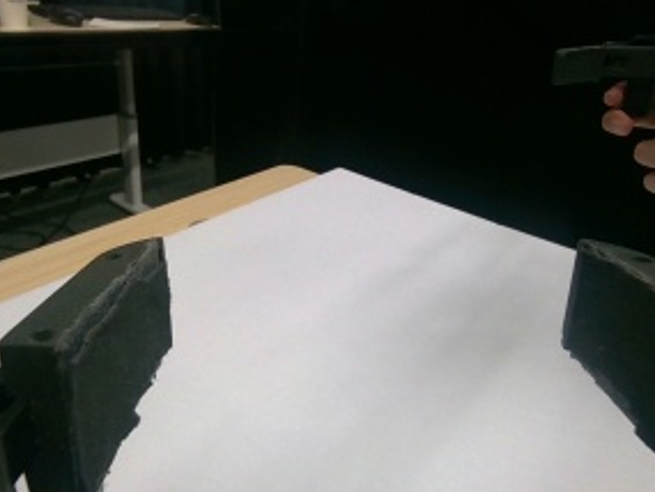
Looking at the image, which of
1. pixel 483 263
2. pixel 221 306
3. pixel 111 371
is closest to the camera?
pixel 111 371

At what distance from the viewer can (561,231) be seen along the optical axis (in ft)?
3.356

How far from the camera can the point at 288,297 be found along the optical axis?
460 millimetres

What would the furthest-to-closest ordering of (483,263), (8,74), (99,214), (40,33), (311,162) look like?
(99,214) → (8,74) → (311,162) → (40,33) → (483,263)

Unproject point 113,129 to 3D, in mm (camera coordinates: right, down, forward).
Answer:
(-795, -432, 1837)

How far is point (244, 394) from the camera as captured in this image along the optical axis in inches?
13.93

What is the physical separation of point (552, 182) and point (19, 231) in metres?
1.764

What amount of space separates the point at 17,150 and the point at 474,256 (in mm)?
1624

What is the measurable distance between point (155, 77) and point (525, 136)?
176.1 cm

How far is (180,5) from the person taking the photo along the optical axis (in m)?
1.978

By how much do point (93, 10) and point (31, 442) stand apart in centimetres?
174.7

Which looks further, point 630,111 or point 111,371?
point 630,111

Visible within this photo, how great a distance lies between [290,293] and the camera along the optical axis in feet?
1.526

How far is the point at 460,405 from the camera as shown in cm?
36.7

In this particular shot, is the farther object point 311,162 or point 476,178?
point 311,162

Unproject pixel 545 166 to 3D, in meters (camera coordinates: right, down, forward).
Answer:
(0.445, -0.162, 1.014)

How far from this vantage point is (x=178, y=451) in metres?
0.308

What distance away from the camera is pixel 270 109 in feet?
5.004

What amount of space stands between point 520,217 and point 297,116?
27.77 inches

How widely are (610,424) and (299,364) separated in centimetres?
23.1

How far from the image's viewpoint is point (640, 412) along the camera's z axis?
0.262ft

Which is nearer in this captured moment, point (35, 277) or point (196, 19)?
point (35, 277)

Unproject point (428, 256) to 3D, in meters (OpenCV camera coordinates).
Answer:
(0.112, 0.011, 0.552)
